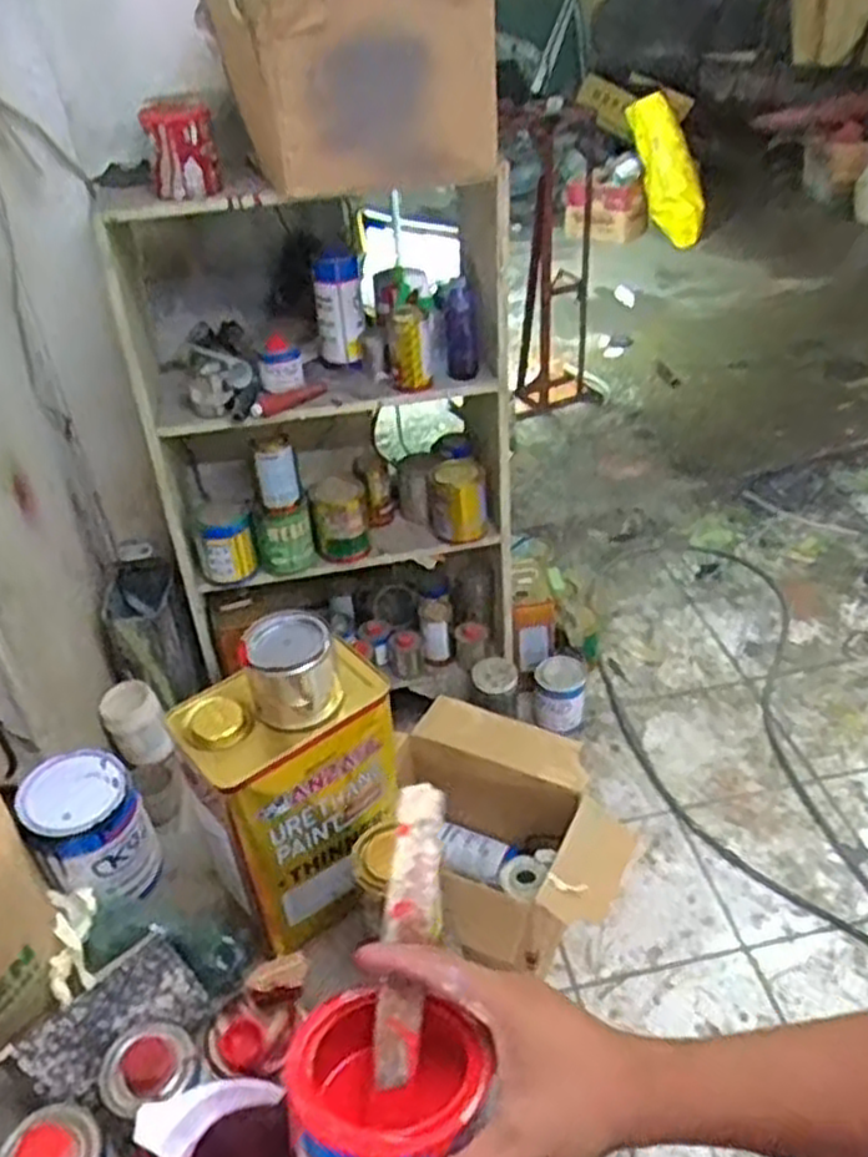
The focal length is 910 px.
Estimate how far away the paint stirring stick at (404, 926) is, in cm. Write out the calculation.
Edge pixels: (427, 784), (393, 1088)
Real size ≈ 17.0 cm
Size in pixels = √((427 - 393)² + (1088 - 784)²) = 306 px
Depth = focal length · real size / size in pixels = 910 · 17.0 / 306 = 50.6 cm
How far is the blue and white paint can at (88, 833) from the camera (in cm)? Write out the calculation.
Edge pixels: (59, 755), (131, 899)
Real size ≈ 15.2 cm
Size in pixels = √((131 - 59)² + (899 - 755)²) = 161 px
Depth = focal length · real size / size in pixels = 910 · 15.2 / 161 = 85.9 cm
